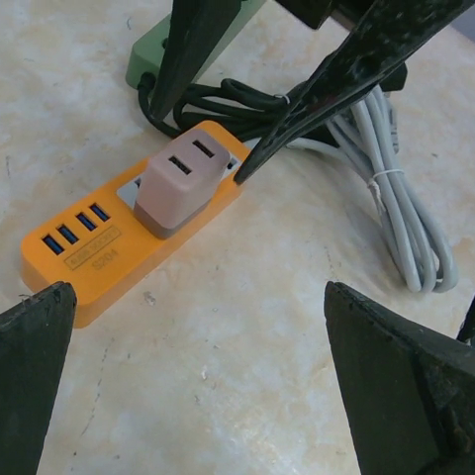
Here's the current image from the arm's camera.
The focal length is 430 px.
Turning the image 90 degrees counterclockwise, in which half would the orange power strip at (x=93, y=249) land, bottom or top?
bottom
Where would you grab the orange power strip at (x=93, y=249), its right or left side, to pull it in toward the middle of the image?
right
